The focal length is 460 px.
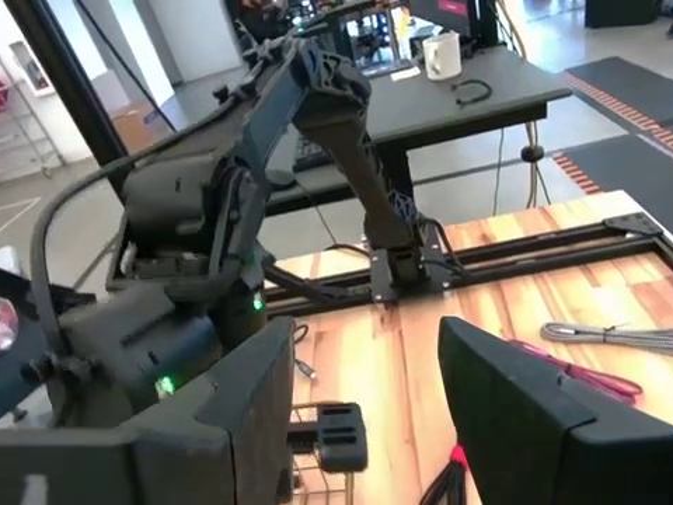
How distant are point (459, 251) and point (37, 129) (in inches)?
230.68

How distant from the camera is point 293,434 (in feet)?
1.022

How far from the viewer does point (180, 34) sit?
5.411 metres

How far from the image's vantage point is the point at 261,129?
30.0 centimetres

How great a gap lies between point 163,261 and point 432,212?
2.405 meters

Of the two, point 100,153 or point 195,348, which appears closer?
point 195,348

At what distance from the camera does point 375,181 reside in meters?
0.571

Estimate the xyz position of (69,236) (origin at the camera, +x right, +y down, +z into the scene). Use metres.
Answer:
(-2.222, -0.134, 3.748)

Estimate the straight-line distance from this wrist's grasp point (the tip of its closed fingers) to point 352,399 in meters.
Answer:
0.531

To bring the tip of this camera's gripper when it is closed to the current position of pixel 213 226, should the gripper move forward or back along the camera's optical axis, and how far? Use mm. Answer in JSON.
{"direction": "forward", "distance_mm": 135}

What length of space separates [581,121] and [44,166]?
5.527 m

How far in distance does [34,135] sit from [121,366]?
618.6 cm

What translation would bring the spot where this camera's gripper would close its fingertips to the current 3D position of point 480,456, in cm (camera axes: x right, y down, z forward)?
(1.9, 1.9, -2.3)

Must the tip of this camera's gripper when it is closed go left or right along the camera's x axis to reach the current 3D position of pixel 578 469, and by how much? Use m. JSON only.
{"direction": "right", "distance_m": 0.023}

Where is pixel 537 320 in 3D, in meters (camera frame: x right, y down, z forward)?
(0.279, 0.095, 0.639)

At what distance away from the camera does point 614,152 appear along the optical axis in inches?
102.73

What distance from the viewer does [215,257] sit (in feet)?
0.769

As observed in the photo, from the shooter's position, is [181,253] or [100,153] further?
[100,153]

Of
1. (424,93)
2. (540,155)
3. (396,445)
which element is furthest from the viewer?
(540,155)

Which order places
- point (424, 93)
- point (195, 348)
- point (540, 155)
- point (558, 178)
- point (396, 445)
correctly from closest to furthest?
point (195, 348), point (396, 445), point (424, 93), point (540, 155), point (558, 178)

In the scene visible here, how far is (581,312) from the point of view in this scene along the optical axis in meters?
0.631

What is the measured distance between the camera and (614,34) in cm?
433.6

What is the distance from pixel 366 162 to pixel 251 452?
0.489 metres

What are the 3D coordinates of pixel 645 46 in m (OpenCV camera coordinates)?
(2.570, -1.708, 3.850)

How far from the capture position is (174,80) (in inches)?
221.47

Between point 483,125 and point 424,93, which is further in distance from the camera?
point 424,93

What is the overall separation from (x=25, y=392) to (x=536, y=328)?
152.2 centimetres
